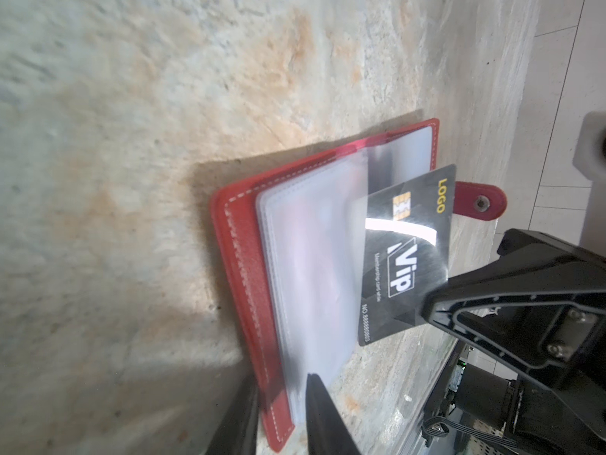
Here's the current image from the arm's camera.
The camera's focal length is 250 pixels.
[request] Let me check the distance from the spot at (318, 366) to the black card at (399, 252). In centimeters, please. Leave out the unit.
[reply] 6.6
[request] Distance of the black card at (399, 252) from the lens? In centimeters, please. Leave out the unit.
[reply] 13.4
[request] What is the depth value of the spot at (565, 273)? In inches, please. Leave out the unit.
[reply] 5.7
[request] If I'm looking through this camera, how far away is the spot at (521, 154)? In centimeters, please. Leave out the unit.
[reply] 55.9
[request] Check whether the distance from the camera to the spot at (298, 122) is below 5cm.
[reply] Nope.
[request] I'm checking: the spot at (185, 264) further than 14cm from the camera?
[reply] Nope.
